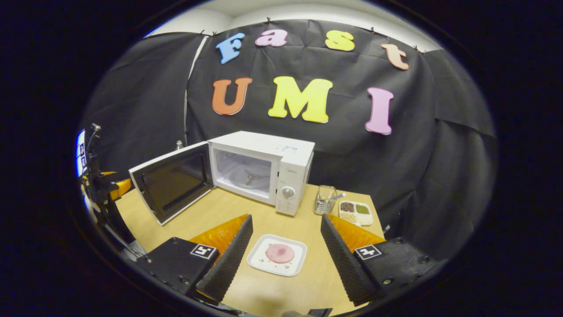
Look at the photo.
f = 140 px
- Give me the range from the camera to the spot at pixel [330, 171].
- 0.824 m
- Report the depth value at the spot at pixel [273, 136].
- 0.774 m
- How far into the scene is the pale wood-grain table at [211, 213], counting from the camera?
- 0.445 m
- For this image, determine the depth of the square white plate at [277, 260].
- 0.293 m
